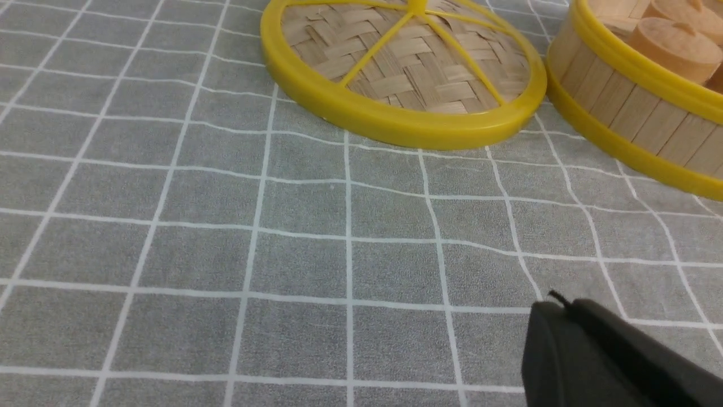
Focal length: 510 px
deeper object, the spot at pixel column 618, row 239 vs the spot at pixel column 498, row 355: the spot at pixel column 618, row 239
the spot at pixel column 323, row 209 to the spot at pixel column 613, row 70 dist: 8.9 inches
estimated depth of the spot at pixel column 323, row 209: 10.8 inches
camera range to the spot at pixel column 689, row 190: 13.7 inches
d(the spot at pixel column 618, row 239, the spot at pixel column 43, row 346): 11.5 inches
